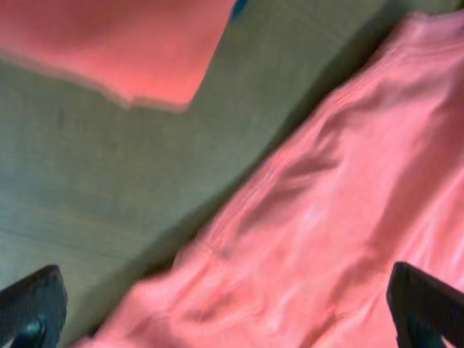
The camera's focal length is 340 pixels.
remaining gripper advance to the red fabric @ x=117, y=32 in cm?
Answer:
Around 4.6 centimetres forward.
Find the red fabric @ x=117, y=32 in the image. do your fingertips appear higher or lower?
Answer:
In the image, the fingertips appear lower than the red fabric @ x=117, y=32.
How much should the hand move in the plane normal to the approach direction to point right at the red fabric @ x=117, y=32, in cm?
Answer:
It's 3.6 centimetres left and 6.2 centimetres up in the gripper's frame.
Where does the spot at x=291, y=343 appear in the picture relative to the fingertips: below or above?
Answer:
The spot at x=291, y=343 appears below the fingertips in the picture.
